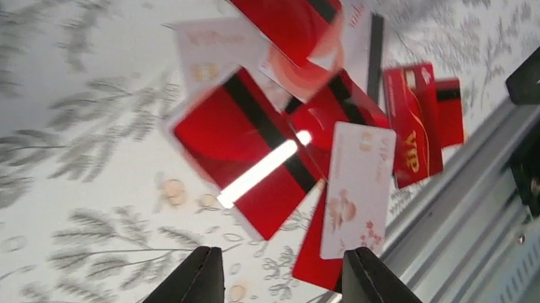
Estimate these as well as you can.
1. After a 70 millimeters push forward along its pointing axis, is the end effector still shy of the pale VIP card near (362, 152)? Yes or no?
yes
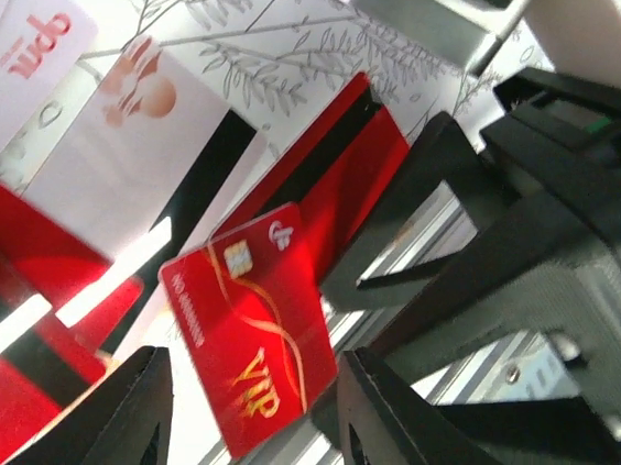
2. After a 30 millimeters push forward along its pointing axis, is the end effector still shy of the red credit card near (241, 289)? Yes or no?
yes
